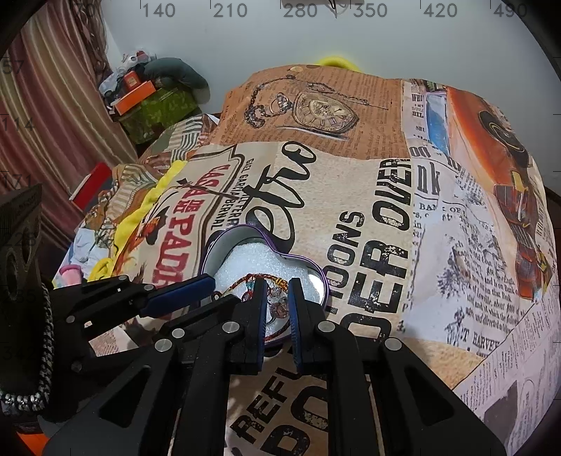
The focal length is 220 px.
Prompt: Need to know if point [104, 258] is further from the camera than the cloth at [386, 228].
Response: Yes.

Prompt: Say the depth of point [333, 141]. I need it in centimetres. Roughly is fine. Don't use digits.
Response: Thirty-two centimetres.

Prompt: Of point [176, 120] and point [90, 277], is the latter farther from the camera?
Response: No.

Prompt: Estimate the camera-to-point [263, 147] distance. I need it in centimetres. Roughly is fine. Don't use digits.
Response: Thirty-two centimetres.

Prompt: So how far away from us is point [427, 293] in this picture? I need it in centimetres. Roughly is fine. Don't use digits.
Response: Thirteen centimetres.

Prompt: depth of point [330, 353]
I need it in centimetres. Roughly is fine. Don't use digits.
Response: Seven centimetres.

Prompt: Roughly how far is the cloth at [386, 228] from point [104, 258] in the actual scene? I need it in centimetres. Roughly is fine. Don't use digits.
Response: Sixty-eight centimetres.

